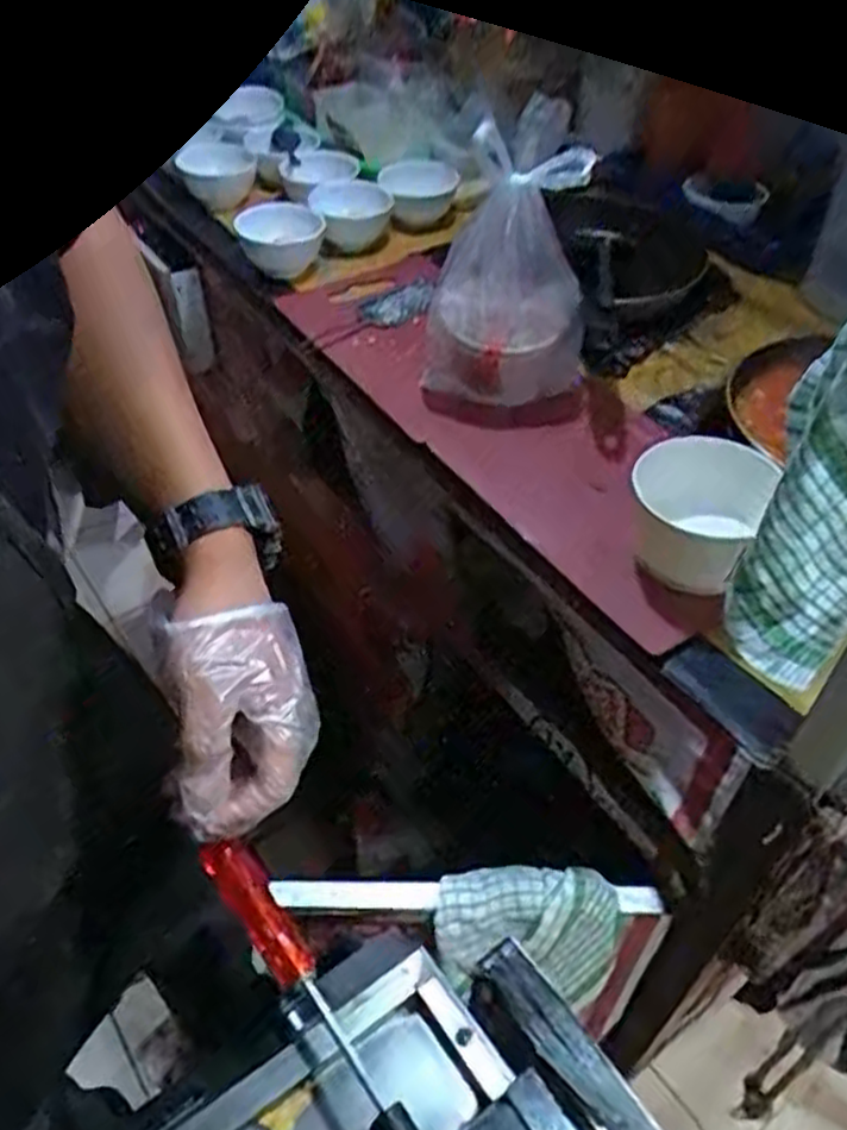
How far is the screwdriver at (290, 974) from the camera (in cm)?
47.2
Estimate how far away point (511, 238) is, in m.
0.684
